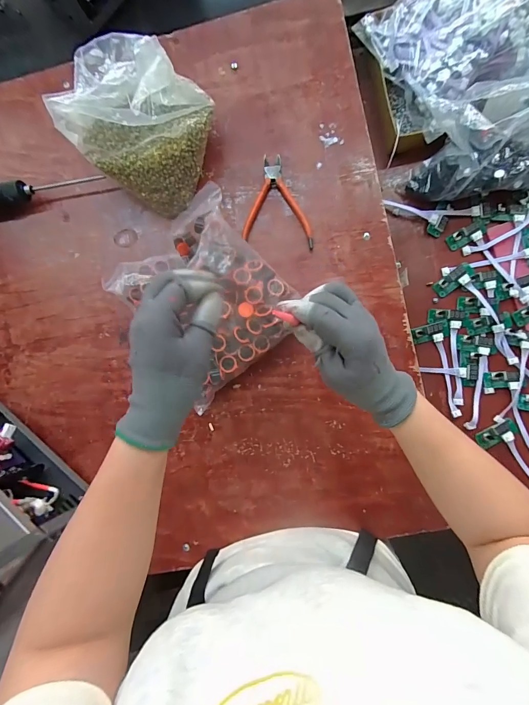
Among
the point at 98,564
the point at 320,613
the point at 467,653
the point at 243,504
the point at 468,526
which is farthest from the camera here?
the point at 243,504

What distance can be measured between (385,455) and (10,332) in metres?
0.593

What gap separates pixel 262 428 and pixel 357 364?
0.238m

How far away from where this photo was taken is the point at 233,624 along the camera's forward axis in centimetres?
23.5

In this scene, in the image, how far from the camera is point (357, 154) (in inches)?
19.00

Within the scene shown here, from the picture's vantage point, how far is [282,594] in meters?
0.250

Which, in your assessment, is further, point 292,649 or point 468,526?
point 468,526

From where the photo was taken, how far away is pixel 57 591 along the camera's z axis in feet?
0.822

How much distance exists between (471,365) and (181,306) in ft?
1.577

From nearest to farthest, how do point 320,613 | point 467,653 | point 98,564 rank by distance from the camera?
point 467,653
point 320,613
point 98,564

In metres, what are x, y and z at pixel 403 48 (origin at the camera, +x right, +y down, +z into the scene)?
(0.208, -0.452, 0.498)

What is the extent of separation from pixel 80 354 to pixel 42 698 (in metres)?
0.398

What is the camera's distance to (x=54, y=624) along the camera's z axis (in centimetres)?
24.6

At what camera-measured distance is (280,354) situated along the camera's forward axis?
0.483 metres

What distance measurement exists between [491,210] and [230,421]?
1.750 feet

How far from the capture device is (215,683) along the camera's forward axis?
199 millimetres

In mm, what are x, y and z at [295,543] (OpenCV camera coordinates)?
(39, 235, 413)

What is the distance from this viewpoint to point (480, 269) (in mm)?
541

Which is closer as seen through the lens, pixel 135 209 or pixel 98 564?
pixel 98 564

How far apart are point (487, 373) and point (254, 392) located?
1.225ft

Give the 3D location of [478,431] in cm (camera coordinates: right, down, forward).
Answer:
(34.1, 12.5, 53.3)

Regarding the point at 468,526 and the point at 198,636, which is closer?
the point at 198,636

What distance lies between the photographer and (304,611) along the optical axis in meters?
0.230
